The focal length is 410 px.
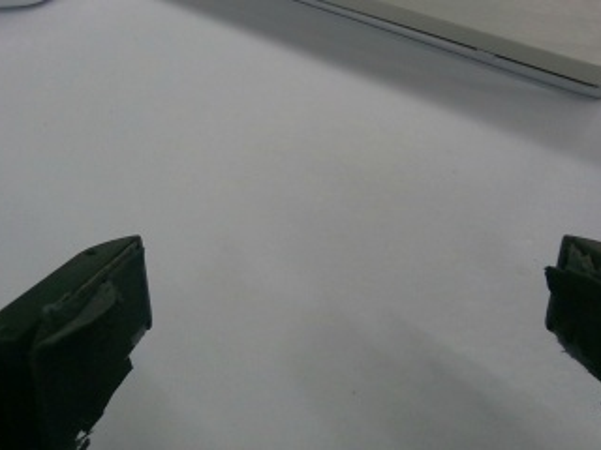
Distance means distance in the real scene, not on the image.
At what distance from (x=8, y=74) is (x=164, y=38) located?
0.312ft

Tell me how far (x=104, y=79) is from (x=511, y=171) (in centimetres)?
22.2

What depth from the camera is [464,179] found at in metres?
0.169

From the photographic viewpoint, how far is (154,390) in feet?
0.434

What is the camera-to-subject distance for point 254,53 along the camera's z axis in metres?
0.238

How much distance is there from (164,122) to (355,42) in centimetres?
11.8

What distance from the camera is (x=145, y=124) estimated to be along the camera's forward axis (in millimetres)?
210

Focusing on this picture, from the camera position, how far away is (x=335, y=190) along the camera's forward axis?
0.566 ft

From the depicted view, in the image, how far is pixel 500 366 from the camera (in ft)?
0.410

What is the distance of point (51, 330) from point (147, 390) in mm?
82

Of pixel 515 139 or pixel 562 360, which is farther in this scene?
pixel 515 139

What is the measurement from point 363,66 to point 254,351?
161 mm

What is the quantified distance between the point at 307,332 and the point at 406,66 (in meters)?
0.155

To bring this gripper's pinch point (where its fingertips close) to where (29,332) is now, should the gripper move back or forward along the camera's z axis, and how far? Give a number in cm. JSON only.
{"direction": "back", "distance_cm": 5.4}

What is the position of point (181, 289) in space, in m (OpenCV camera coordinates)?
(-0.044, 0.024, 0.153)

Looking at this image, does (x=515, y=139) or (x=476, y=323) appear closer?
(x=476, y=323)

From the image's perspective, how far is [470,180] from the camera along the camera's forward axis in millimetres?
168

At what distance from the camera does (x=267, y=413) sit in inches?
4.92

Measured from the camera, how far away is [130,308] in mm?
82

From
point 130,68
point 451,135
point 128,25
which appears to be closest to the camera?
point 451,135

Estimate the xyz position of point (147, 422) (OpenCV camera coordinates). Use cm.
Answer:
(-4.7, 6.1, 12.7)

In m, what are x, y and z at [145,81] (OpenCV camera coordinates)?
(-0.087, -0.081, 0.232)

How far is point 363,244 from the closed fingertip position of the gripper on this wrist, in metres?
0.045

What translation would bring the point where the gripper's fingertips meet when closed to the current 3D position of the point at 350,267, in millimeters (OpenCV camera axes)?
(7, 9, 39)

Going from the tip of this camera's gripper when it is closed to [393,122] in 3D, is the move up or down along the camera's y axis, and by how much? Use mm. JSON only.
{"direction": "up", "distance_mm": 55}

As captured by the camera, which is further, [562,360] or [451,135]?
[451,135]

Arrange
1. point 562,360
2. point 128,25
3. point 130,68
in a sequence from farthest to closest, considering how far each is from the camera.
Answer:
1. point 128,25
2. point 130,68
3. point 562,360
